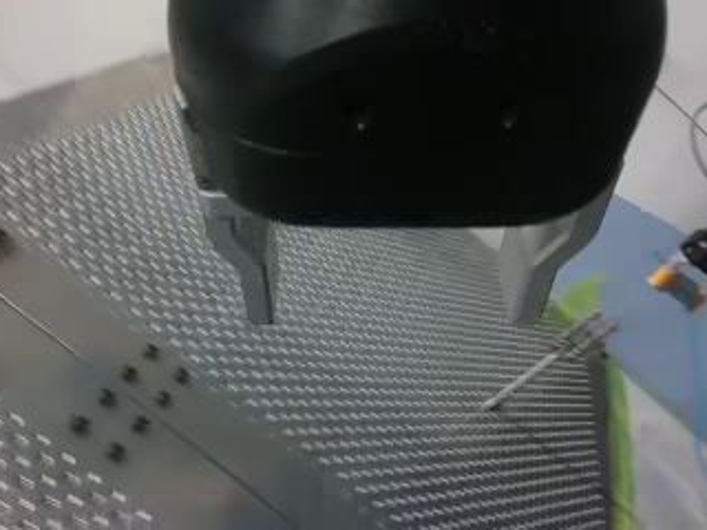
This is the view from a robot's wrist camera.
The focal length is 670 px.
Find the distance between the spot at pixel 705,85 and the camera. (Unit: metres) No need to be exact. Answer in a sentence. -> The range from the camera to the spot at pixel 705,85 is 1.31 m.
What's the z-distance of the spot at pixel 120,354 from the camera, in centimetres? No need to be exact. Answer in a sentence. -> Relative to the camera, the spot at pixel 120,354 sits at a depth of 49 cm.
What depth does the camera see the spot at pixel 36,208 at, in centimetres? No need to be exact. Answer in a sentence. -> From the lens, the spot at pixel 36,208 is about 54 cm away.
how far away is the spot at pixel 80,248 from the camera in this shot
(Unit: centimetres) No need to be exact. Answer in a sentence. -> Looking through the camera, the spot at pixel 80,248 is about 54 cm away.
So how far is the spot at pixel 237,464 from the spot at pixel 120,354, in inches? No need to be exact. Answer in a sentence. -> The direct distance between the spot at pixel 237,464 and the spot at pixel 120,354 works out to 5 in.
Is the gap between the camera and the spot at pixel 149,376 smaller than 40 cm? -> no
